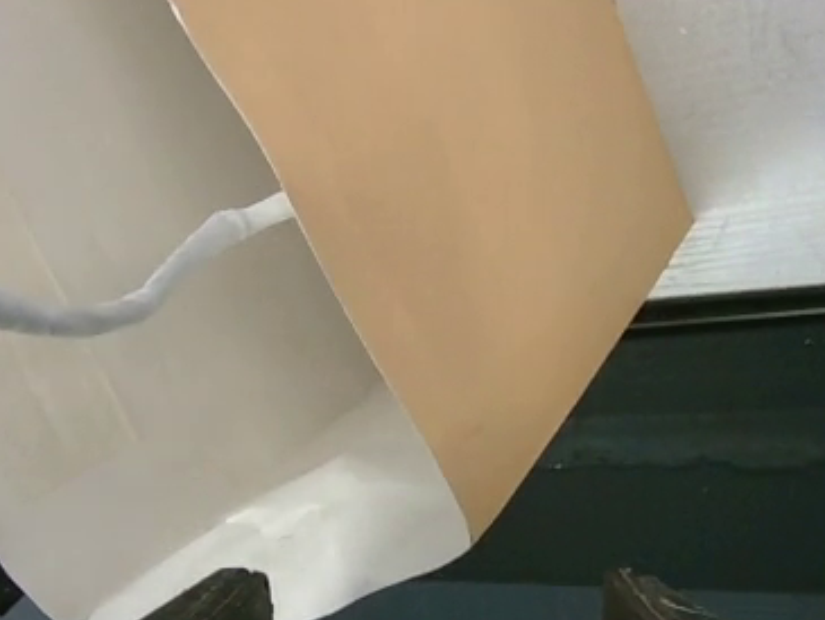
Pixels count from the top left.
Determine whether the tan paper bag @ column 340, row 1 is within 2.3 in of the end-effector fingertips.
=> no
